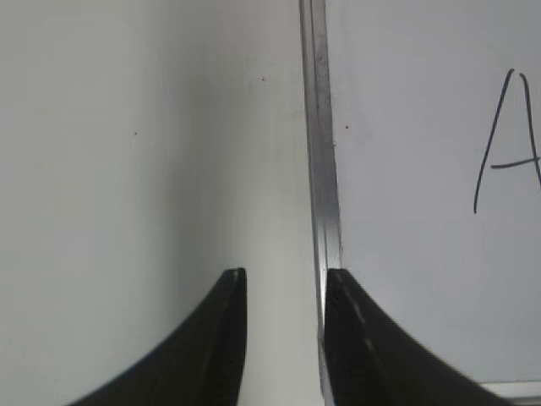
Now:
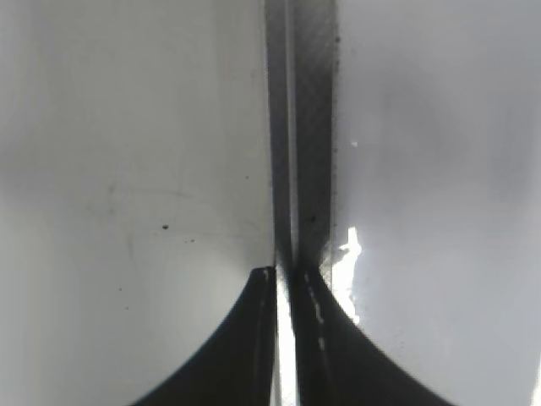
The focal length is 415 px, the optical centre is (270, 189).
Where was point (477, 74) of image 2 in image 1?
[370, 12]
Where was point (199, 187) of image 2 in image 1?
[280, 55]
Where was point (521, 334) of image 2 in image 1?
[409, 111]
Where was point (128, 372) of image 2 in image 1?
[245, 144]
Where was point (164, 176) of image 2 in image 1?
[268, 52]
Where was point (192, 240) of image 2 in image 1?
[276, 77]
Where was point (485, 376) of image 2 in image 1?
[399, 134]
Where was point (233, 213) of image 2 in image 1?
[292, 65]
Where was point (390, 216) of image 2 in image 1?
[349, 61]
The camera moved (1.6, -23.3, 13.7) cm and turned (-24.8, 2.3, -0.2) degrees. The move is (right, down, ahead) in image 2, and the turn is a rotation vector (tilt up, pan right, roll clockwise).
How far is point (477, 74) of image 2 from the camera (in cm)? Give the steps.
In image 1: (370, 12)
Lens distortion: small
Without the rotation = (370, 12) rotated by (24.8, -2.3, 0.2) degrees = (387, -265)
Parallax in y = -265 - 74 = -339 px
Pixels from centre = -265 - 189 = -454 px
Depth = (focal length * move down - pixels from centre * move ahead) / parallax = (415 * (-23.3) - (-454) * 13.7) / (-339) = (-9669.5 - (-6219.8)) / (-339) = -3449.7 / (-339) = 10.2 cm
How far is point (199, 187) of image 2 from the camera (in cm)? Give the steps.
In image 1: (280, 55)
Lens distortion: small
Without the rotation = (280, 55) rotated by (24.8, -2.3, 0.2) degrees = (265, -194)
Parallax in y = -194 - 187 = -381 px
Pixels from centre = -194 - 189 = -383 px
Depth = (focal length * move down - pixels from centre * move ahead) / parallax = (415 * (-23.3) - (-383) * 13.7) / (-381) = (-9669.5 - (-5247.1)) / (-381) = -4422.4 / (-381) = 11.6 cm
